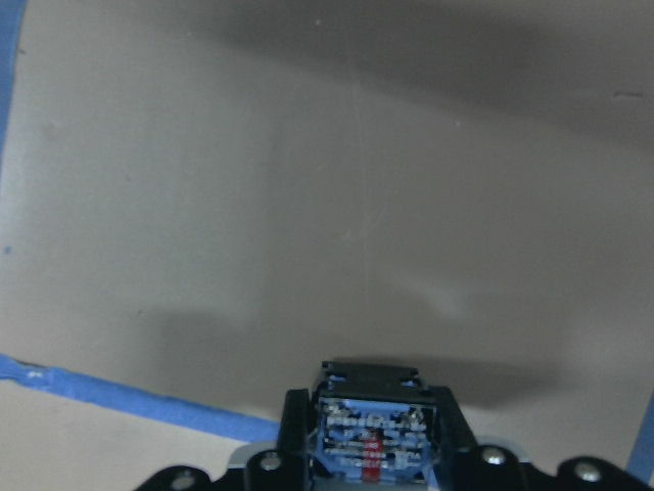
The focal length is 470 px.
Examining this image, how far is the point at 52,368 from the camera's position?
0.573ft

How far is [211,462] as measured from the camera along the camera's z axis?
0.585 ft

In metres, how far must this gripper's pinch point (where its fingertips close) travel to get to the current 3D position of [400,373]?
0.018

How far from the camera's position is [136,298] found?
0.171m

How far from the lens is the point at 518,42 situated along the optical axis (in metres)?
0.158

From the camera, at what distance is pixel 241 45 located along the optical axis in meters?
0.159

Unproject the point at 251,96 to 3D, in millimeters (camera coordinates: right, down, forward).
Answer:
(-27, -51, 162)

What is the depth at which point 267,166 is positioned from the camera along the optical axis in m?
0.165

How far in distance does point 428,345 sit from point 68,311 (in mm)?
132

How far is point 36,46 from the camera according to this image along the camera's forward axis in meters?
0.160

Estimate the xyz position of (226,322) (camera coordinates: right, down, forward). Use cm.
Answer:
(-3.8, 2.8, 17.2)

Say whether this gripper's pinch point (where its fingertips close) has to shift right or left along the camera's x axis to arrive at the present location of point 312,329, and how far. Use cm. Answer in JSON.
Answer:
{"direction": "left", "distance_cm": 1.9}

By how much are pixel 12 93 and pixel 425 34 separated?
0.468 ft

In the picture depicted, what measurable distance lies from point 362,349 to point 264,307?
0.039 meters

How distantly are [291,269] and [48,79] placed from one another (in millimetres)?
106

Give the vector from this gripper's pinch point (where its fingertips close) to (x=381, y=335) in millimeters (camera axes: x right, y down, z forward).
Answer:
(6, -26, 12)

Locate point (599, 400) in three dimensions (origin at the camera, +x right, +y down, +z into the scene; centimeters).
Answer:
(9.9, 5.8, 17.4)

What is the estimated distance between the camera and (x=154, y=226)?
0.168 meters

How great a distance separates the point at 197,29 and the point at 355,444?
14.3 centimetres

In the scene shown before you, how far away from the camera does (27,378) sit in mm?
175

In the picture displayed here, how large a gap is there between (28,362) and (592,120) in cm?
21.9

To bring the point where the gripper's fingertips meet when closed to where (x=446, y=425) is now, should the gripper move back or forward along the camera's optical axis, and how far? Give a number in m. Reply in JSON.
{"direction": "back", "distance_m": 0.031}
